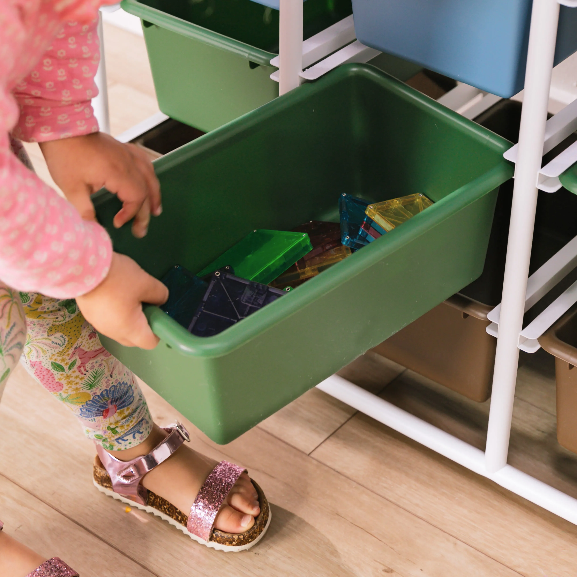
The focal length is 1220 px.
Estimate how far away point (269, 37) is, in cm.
124.2
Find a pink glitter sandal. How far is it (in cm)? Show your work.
Position in the image: (203, 504)
Endpoints: (96, 457), (265, 530)
Apparent size = sqrt((265 - 96)^2 + (530 - 457)^2) = 184 px
Actual size: about 15.9 cm
Depth = focal length * actual size / apparent size = 1220 * 15.9 / 184 = 105.4 cm
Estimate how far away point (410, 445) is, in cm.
112.4
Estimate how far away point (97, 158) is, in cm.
87.6
